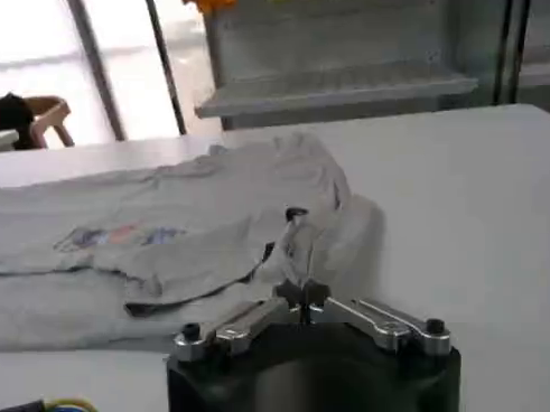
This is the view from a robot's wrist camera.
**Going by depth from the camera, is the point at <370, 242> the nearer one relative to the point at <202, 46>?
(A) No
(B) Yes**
B

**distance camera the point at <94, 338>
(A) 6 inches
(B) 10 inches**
B

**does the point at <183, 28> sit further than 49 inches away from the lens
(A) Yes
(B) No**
A

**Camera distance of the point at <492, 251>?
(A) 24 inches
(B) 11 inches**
B

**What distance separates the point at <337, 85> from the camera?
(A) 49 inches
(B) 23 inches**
A

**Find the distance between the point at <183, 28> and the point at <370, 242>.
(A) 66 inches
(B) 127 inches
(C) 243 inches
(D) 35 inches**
A

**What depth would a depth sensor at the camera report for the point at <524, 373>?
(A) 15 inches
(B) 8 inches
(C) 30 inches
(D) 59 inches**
B

